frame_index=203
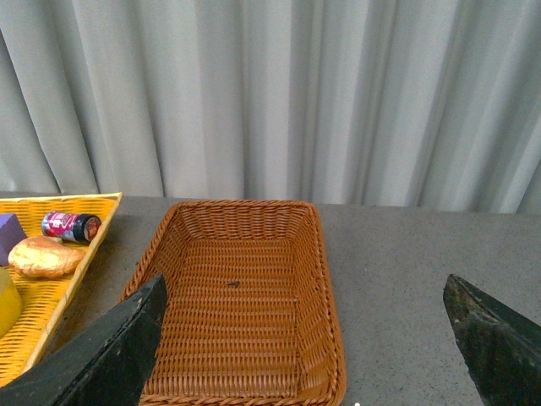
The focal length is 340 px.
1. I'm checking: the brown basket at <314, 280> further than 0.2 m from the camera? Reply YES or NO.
YES
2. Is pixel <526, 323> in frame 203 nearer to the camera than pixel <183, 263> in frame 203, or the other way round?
pixel <526, 323> in frame 203
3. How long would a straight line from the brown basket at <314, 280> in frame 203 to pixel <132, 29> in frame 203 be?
~0.490 m
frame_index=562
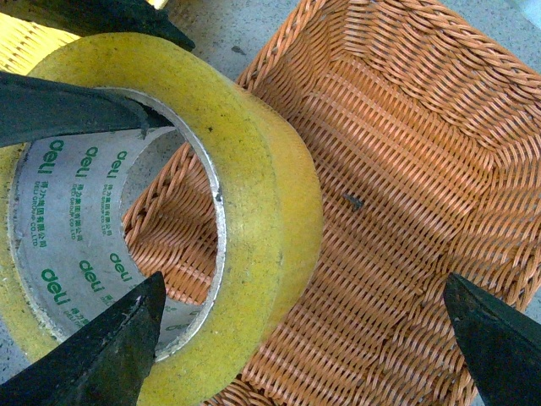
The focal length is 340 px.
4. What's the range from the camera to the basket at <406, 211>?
~0.271 m
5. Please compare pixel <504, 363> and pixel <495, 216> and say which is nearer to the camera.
pixel <504, 363>
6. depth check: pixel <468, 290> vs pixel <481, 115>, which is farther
pixel <481, 115>
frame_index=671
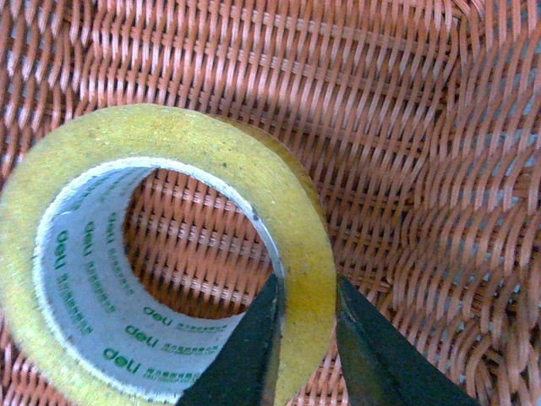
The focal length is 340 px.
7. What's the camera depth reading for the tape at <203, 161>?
~0.098 m
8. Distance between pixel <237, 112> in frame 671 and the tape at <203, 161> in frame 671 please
~0.062 m
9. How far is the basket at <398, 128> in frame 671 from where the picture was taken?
~0.148 m
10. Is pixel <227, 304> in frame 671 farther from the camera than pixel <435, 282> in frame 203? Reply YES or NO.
NO
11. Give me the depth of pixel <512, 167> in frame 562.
~0.269 m
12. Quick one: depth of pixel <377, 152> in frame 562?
~0.274 m
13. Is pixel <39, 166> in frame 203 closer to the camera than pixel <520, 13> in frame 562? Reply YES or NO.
NO
